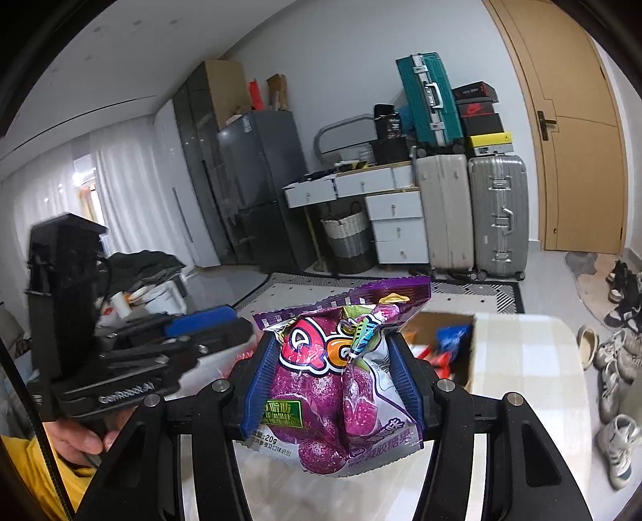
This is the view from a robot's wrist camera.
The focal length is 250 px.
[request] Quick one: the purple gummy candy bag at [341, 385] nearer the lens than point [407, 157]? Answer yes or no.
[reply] Yes
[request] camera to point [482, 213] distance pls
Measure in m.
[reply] 1.13 m
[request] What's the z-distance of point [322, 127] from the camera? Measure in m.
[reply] 1.77 m
